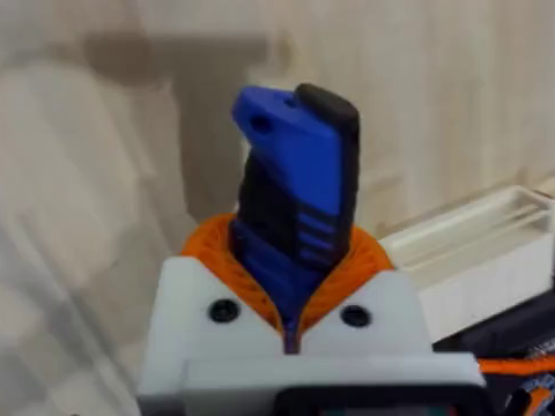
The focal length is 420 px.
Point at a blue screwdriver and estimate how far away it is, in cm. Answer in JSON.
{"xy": [291, 198], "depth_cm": 15.5}
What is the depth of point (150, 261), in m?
0.353
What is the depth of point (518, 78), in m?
0.411
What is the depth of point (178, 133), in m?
0.321
